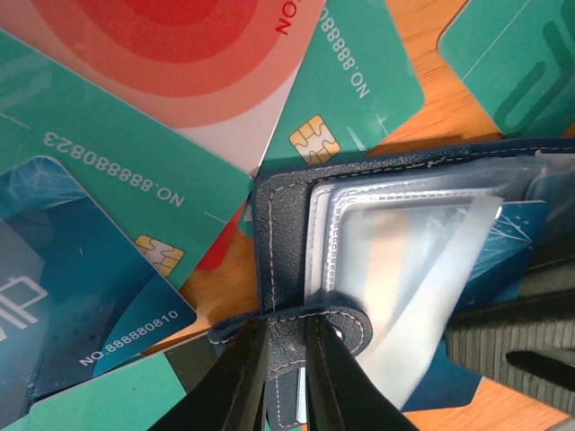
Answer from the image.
True or false: from the camera, it is false that the teal credit card seen at (509,49) is right of the blue card seen at (84,301)?
false

Switching this landscape shot to portrait by rotating it 90 degrees to the left, is the blue card seen at (84,301) below or above the teal credit card seen at (509,49)?
below

